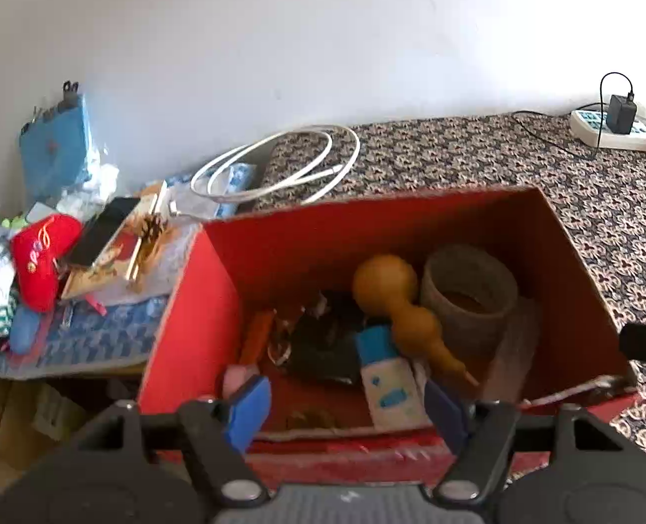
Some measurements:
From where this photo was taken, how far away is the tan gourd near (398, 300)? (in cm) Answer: 28.9 cm
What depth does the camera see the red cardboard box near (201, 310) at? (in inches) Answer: 11.3 in
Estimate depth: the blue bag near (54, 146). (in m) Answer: 0.603 m
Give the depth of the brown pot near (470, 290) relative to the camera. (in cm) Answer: 33.5 cm
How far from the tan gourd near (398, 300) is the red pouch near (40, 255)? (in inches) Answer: 22.4 in
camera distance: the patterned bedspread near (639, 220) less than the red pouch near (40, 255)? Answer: yes
